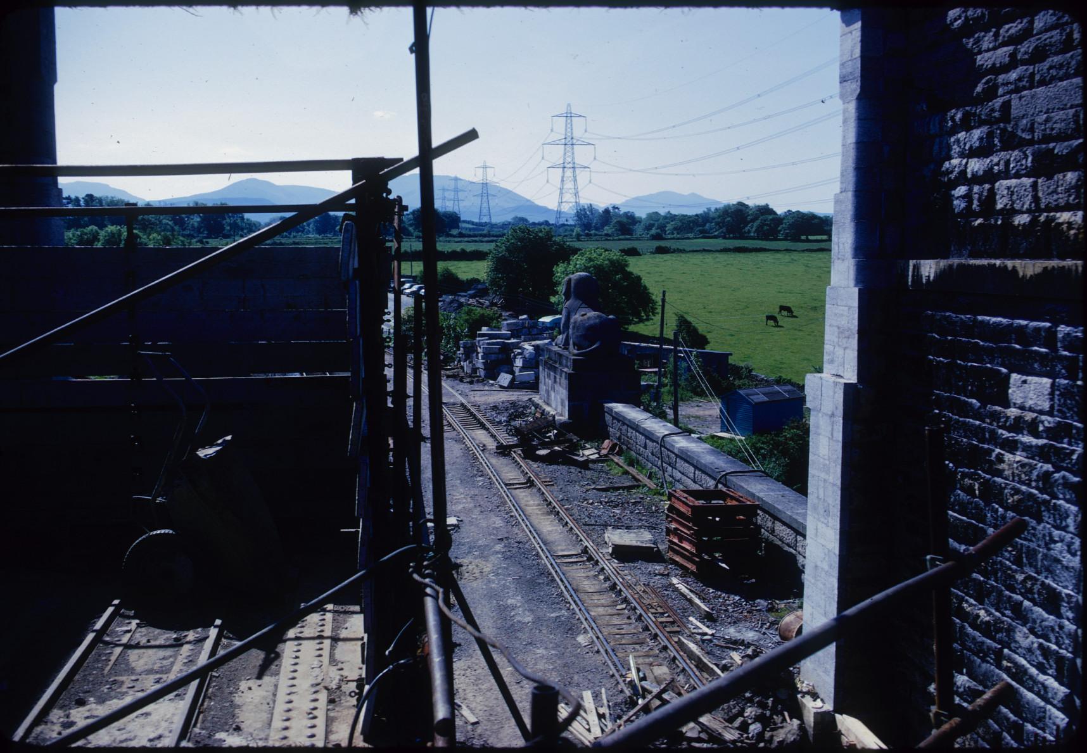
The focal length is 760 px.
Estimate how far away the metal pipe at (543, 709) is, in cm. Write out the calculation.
Opposite edges: (545, 684), (545, 743)
Physical size ≈ 17.3 cm
Size in pixels = 743 - 684 = 59 px
Distance = focal length × physical size / size in pixels = 760 × 17.3 / 59 = 222.8 cm
